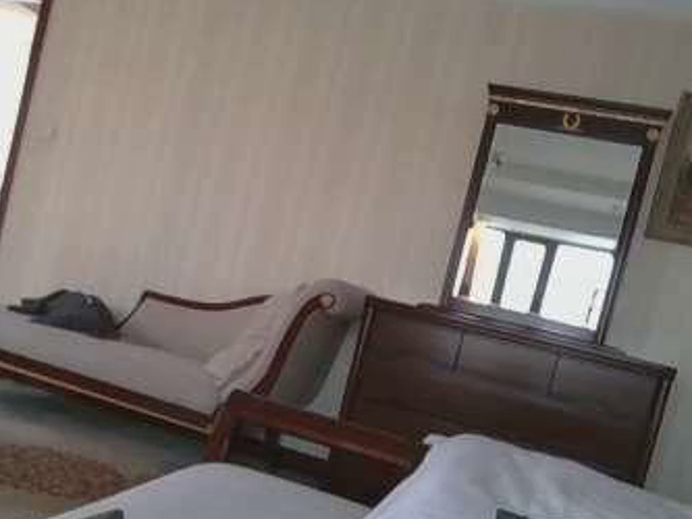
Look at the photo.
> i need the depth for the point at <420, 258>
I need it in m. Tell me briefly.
Along the camera's viewing axis, the point at <420, 258> is 3.71 metres out.
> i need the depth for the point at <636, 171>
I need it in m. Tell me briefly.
Along the camera's viewing axis, the point at <636, 171> is 3.51 metres out.
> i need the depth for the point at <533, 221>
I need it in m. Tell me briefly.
Along the camera's viewing axis, the point at <533, 221> is 3.58 metres out.
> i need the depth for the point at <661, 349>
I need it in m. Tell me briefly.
Along the camera's viewing axis, the point at <661, 349> is 3.45 metres out.
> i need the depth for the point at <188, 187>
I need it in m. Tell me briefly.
Along the camera's viewing axis, the point at <188, 187> is 4.00 metres out.
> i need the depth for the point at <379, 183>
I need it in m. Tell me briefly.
Along the camera's viewing axis, the point at <379, 183> is 3.80 metres out.
